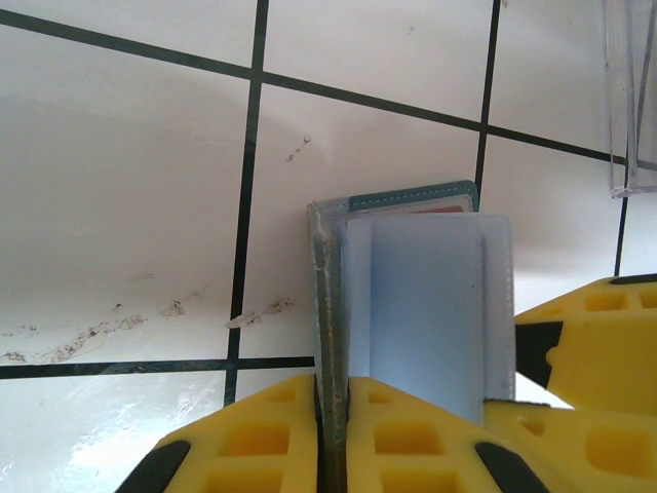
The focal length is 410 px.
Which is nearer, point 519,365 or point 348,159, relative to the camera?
point 519,365

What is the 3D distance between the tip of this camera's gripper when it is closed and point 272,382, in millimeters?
60

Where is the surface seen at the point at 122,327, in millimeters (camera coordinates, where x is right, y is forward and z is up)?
(-65, 128, -25)

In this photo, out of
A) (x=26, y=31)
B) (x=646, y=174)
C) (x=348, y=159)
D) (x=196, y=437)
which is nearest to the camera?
(x=196, y=437)

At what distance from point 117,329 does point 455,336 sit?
102 millimetres

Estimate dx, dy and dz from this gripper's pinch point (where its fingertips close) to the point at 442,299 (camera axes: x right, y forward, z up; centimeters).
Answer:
(2.9, 1.2, 2.1)

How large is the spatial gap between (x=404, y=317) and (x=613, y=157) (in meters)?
0.17

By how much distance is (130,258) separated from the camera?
0.419 feet

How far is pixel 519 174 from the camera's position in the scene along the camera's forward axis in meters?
0.18

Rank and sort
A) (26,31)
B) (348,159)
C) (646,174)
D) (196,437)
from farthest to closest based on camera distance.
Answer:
1. (646,174)
2. (348,159)
3. (26,31)
4. (196,437)

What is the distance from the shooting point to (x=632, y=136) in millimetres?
210

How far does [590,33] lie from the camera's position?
195mm

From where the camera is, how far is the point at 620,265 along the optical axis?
0.709 ft

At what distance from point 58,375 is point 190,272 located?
0.05 meters

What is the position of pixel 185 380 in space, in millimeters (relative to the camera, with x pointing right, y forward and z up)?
(-48, 137, -44)

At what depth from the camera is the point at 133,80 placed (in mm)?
124

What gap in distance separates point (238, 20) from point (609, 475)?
0.504 ft

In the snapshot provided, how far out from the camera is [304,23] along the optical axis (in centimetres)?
14.3

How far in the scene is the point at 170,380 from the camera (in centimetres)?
13.5

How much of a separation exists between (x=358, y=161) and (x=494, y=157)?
2.63 inches

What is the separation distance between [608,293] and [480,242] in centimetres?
5.2

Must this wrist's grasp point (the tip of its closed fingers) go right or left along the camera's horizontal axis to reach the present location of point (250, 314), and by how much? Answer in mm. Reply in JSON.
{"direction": "left", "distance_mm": 28}

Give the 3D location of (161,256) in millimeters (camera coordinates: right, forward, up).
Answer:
(-53, 131, -2)

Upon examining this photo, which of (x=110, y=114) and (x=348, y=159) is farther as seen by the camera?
(x=348, y=159)

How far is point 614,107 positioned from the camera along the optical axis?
205 mm

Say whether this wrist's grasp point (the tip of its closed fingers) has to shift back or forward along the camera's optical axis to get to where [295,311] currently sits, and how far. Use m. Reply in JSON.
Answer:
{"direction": "forward", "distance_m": 0.056}
